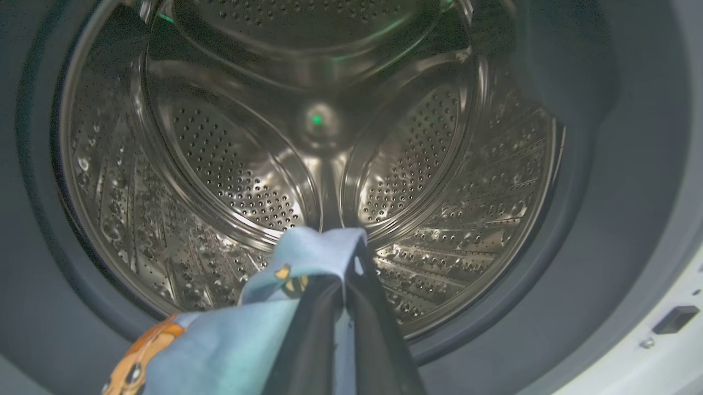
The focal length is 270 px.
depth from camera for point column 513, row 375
0.168 metres
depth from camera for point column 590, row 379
0.144 metres
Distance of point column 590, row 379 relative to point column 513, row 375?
0.040 metres
